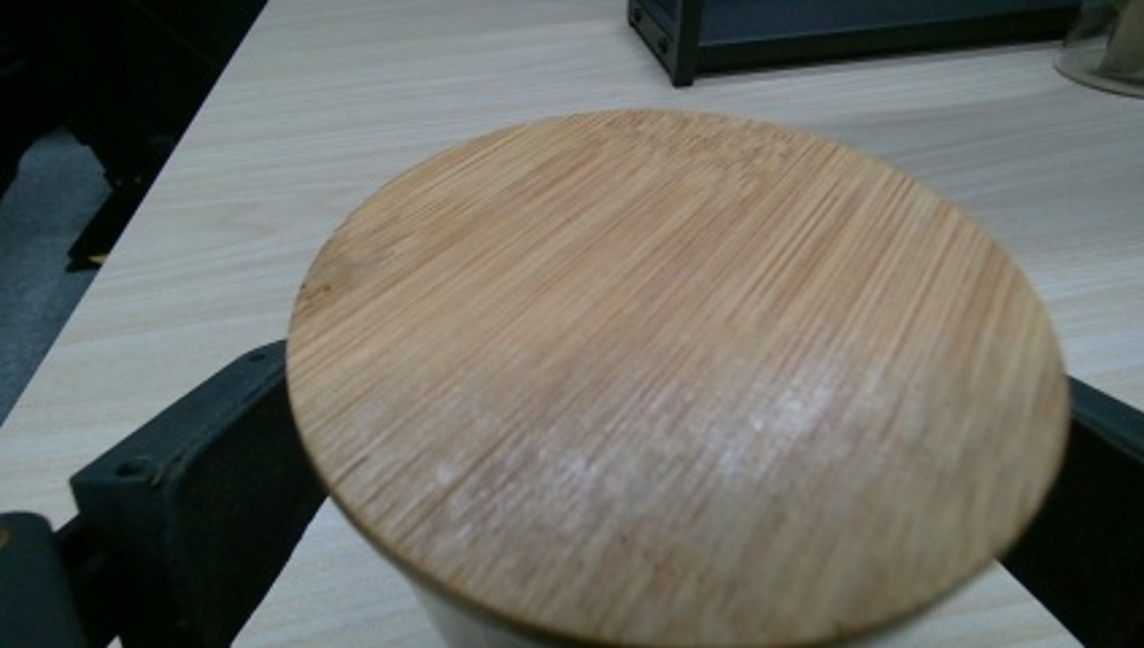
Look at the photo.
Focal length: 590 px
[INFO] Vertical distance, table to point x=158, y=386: 0.0 centimetres
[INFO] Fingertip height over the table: 4.0 centimetres
